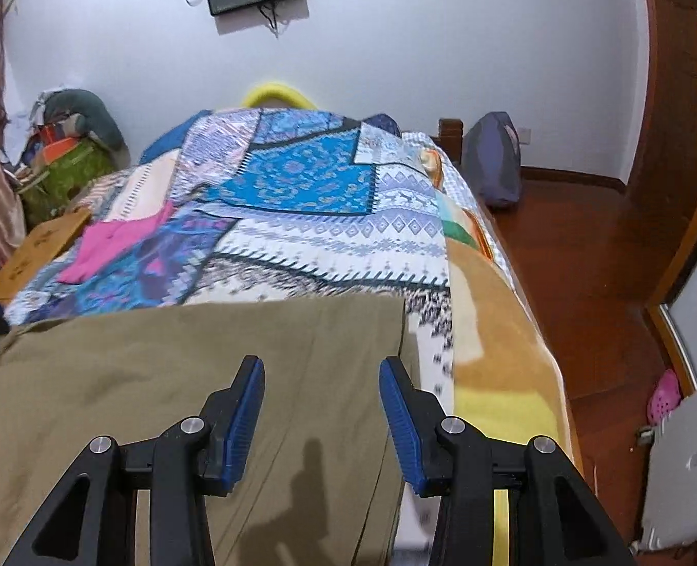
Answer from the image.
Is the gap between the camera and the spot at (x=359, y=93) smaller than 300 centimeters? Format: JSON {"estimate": true}
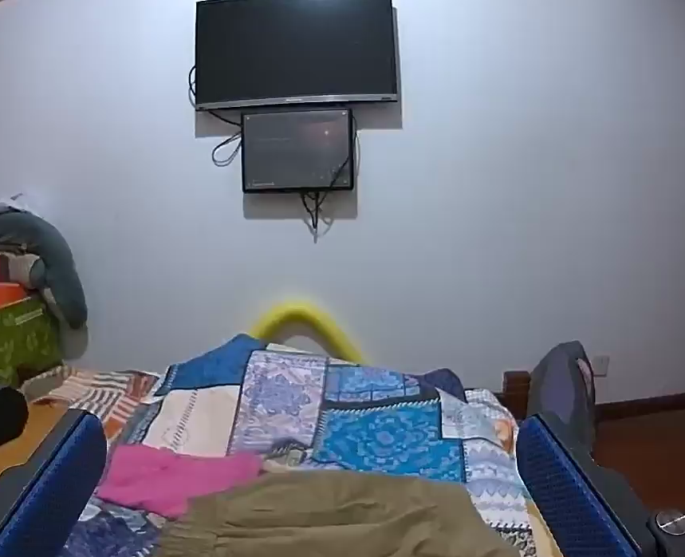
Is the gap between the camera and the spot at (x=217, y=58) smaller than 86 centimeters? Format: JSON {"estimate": false}
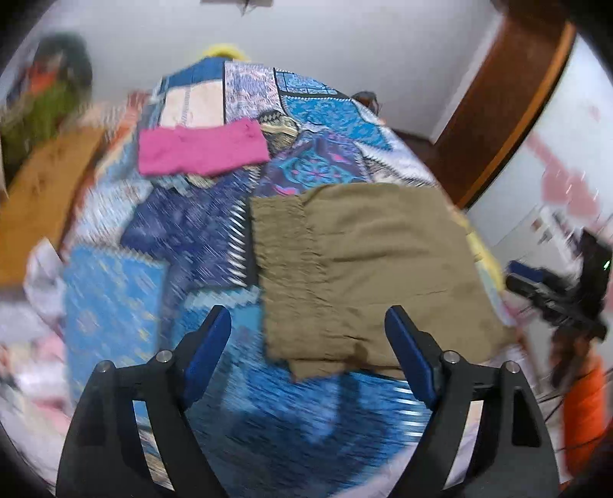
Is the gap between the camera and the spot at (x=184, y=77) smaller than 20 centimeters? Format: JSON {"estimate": false}
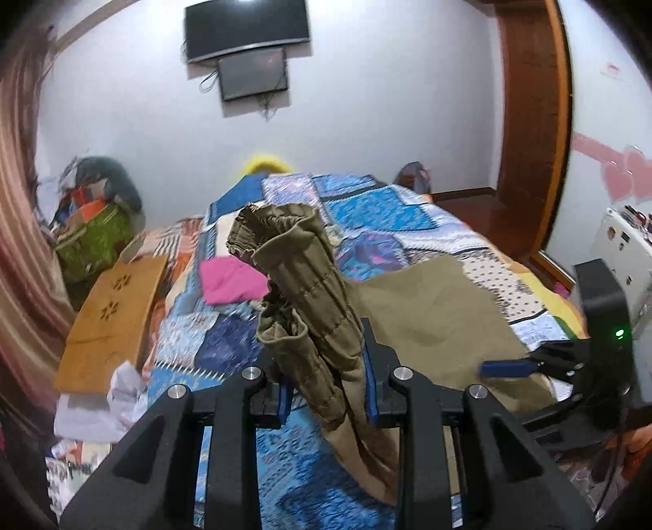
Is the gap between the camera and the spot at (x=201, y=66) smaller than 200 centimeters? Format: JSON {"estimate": true}
